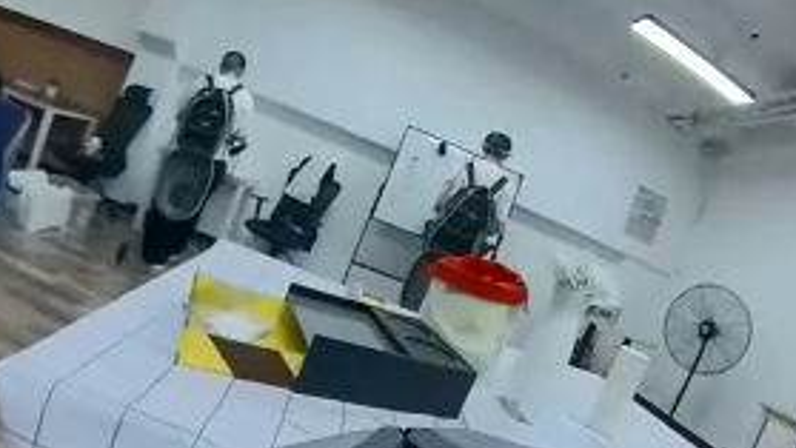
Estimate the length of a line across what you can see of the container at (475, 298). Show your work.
True size ≈ 17.7 cm
Edges: (429, 280), (512, 330)
Size in the image = √((512 - 429)² + (330 - 280)²) = 97 px
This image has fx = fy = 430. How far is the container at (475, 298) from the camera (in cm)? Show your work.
Depth = focal length × true size / size in the image = 430 × 17.7 / 97 = 78.5 cm
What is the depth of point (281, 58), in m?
3.670
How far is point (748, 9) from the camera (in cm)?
258.3
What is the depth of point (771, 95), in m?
3.005
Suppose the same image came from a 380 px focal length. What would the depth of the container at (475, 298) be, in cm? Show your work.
Depth = focal length × true size / size in the image = 380 × 17.7 / 97 = 69.3 cm
